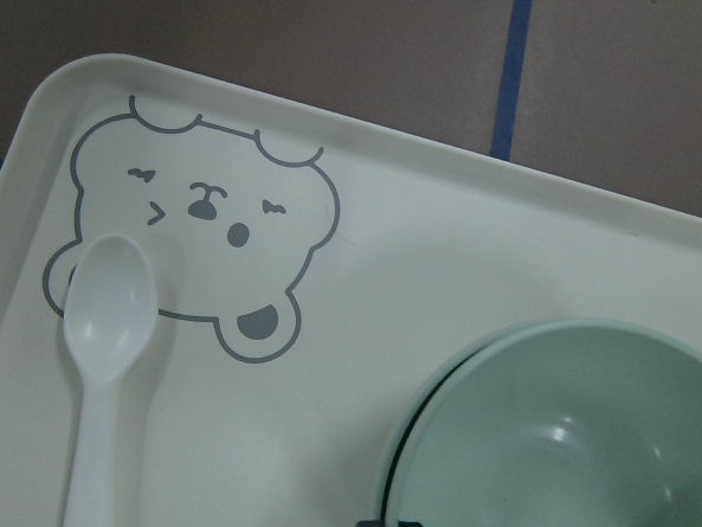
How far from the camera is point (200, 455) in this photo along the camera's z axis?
0.210m

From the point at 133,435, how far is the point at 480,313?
148 millimetres

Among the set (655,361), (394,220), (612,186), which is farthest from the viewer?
(612,186)

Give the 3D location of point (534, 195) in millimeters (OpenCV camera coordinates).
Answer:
(85, -31, 254)

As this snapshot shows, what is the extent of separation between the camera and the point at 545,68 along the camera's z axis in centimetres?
27.4

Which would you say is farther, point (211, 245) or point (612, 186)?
point (612, 186)

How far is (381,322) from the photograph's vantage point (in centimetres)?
23.2

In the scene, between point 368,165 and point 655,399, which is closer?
point 655,399

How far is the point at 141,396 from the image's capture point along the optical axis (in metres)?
0.211

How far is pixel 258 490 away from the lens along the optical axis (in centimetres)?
21.1

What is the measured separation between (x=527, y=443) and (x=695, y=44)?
0.236 meters

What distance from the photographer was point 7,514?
19.6 centimetres

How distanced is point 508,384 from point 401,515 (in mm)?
58

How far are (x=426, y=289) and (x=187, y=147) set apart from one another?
0.389ft

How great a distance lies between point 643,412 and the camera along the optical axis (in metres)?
0.204

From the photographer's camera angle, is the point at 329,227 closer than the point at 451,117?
Yes

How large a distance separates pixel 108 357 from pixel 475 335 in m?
0.147

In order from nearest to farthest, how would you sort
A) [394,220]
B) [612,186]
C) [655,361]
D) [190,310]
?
[655,361] < [190,310] < [394,220] < [612,186]

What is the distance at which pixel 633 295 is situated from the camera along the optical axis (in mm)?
254

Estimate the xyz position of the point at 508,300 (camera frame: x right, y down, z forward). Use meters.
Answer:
(0.069, 0.016, 0.243)

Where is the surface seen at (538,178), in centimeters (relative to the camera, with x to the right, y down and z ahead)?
(8.5, -3.9, 25.2)

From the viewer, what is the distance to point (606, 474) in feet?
0.695

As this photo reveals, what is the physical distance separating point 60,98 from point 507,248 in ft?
0.659
